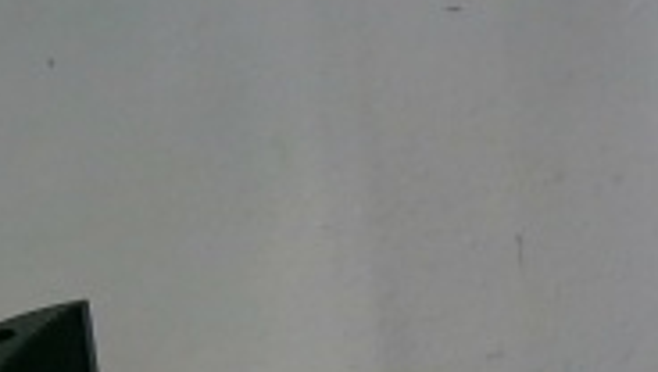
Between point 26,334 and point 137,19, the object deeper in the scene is point 137,19.
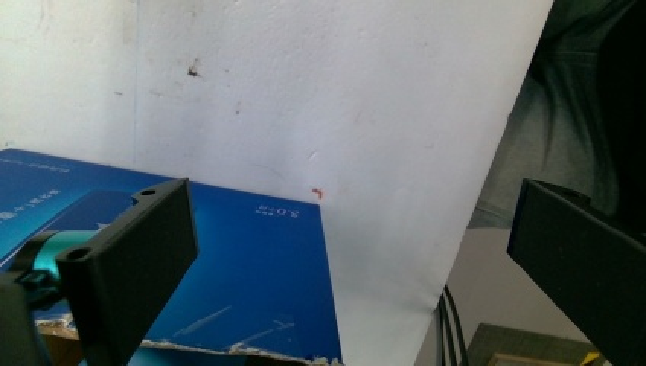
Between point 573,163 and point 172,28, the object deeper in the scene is point 573,163.
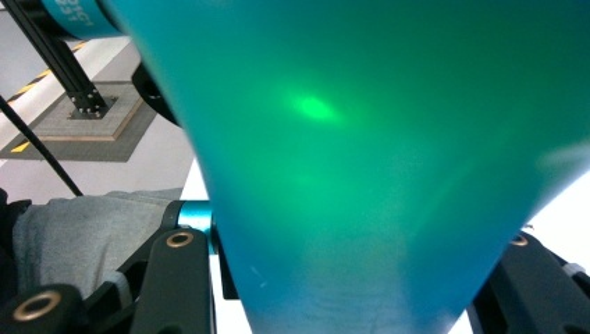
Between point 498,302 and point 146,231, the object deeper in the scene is point 146,231.
